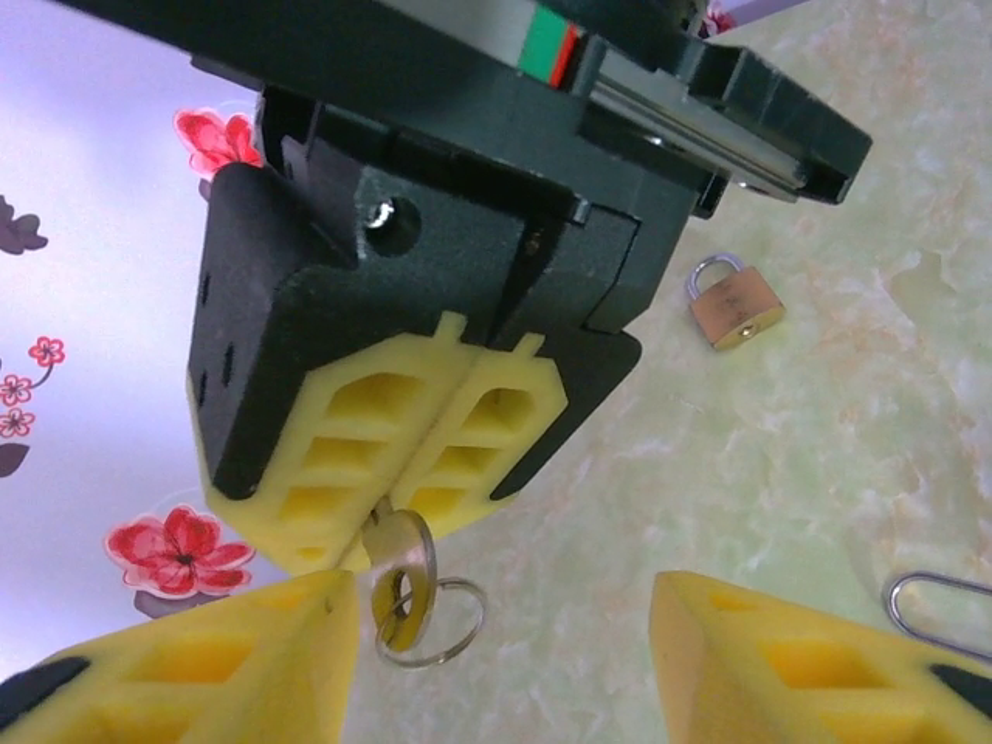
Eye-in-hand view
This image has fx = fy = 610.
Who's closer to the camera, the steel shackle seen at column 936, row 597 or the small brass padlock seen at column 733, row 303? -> steel shackle
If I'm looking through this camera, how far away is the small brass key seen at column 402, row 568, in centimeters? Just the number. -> 9.1
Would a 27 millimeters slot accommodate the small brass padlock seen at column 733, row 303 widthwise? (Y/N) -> N
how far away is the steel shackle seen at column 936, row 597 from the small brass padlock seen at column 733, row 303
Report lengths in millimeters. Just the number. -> 191
